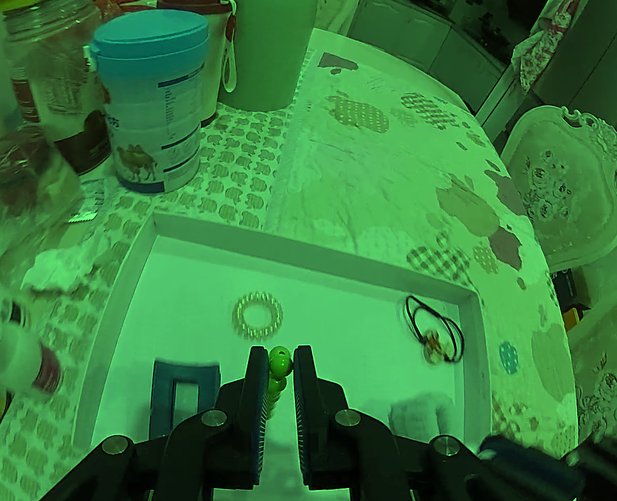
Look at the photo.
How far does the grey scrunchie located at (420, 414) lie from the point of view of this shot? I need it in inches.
8.2 in, roughly.
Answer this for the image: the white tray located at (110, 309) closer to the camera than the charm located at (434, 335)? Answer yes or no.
Yes.
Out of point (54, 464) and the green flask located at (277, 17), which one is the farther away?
The green flask located at (277, 17) is further.
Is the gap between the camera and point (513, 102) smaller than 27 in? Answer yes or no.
No.
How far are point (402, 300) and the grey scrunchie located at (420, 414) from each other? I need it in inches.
5.0 in or so.
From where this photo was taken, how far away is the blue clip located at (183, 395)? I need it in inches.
The camera is 8.3 in from the blue clip located at (183, 395).
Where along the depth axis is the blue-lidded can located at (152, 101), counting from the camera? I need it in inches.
I'd estimate 8.6 in.
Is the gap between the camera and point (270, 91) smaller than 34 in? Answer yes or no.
Yes.
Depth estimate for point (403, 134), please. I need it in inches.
I'd say 19.8 in.
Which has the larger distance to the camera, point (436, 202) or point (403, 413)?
I think point (436, 202).
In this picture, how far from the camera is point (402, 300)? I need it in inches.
Close to 12.3 in.
